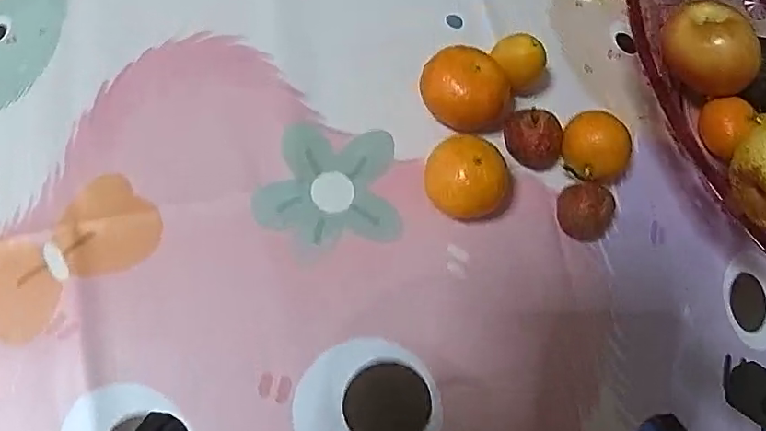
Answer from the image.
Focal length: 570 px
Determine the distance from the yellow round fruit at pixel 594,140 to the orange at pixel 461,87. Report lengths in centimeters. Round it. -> 8 cm.
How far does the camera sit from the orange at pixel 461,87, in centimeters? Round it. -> 27 cm.
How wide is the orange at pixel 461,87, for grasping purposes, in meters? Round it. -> 0.05 m.
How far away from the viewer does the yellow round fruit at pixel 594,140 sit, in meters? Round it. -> 0.28 m.
